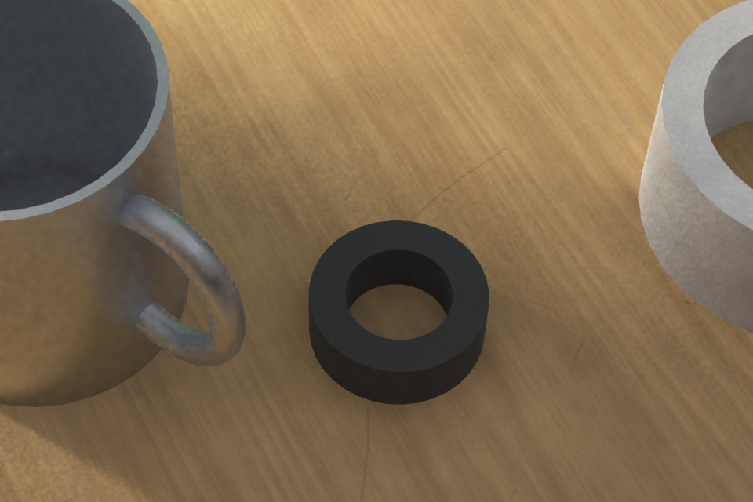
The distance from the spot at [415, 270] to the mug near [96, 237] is 12 centimeters.
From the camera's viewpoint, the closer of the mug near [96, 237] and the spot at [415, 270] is the mug near [96, 237].
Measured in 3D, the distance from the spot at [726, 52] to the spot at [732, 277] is 7 centimeters.
